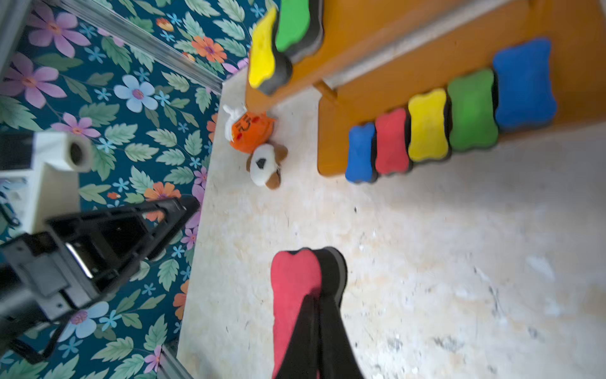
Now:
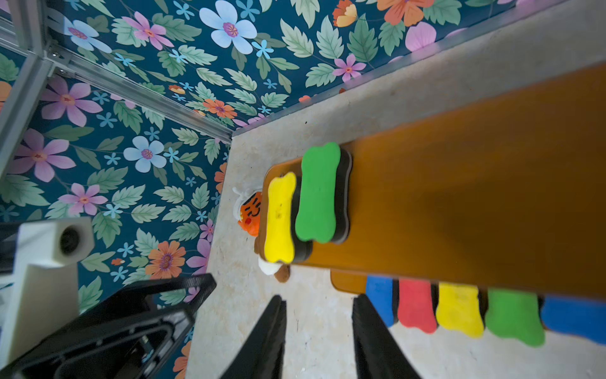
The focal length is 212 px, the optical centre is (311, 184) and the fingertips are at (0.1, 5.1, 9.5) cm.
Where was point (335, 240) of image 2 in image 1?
[310, 42]
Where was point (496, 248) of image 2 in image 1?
out of view
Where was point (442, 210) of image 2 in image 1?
out of view
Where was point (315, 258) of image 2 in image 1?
[295, 77]
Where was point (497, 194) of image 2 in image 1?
out of view
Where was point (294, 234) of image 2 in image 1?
[274, 48]
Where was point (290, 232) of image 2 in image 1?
[271, 49]
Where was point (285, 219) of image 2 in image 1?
[267, 45]
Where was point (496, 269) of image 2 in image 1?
out of view
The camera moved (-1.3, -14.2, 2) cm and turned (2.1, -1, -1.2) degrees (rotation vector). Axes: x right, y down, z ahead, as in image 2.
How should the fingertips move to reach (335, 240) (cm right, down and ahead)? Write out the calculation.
Same point in image 1: (310, 42)
Lens distortion: small, but non-square pixels can throw off triangulation
Estimated depth ≈ 15.7 cm
Right of the camera ≈ 1.8 cm
Down from the camera ≈ 3.8 cm
Offset = (right, down, depth) - fingertips = (1.8, 3.8, 15.7) - (0.1, 5.1, 9.5) = (1.7, -1.3, 6.2) cm
Between the fingers? no
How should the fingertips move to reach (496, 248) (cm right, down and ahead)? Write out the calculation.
Same point in image 1: out of view, so can't triangulate
Estimated depth ≈ 10.5 cm
Right of the camera ≈ 9.1 cm
Down from the camera ≈ 3.0 cm
Offset = (right, down, depth) - fingertips = (9.1, 3.0, 10.5) - (0.1, 5.1, 9.5) = (9.0, -2.1, 1.0) cm
Between the fingers? no
